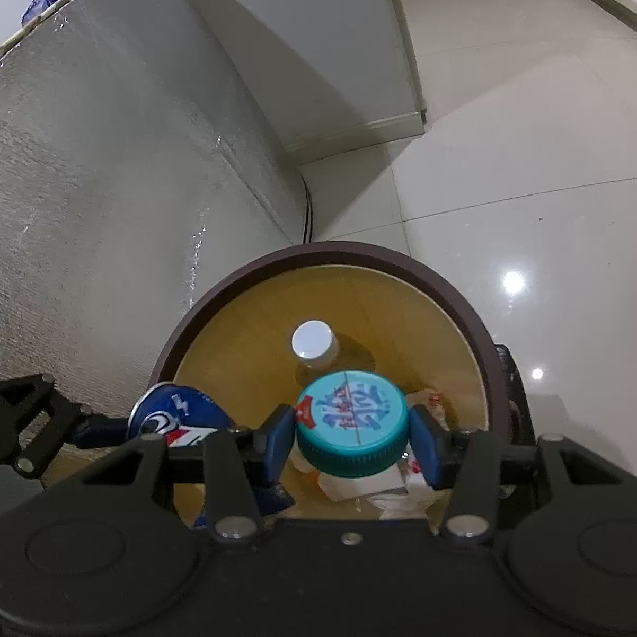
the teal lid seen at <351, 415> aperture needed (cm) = 4
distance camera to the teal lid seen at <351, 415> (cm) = 13
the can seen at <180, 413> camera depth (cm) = 18
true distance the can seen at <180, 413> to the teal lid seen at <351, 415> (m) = 0.10
